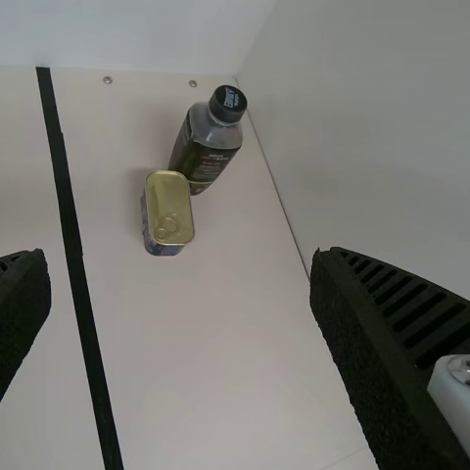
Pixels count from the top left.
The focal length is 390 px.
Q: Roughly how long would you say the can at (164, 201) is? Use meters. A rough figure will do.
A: ~0.11 m
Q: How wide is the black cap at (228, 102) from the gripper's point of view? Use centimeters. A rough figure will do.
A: ~4 cm
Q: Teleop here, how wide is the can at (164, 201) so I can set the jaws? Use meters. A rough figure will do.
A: ~0.06 m
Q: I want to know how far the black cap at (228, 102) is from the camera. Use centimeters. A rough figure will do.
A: ~41 cm
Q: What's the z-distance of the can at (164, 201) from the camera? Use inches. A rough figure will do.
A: ~19 in
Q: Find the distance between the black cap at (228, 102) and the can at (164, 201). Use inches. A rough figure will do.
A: ~6 in
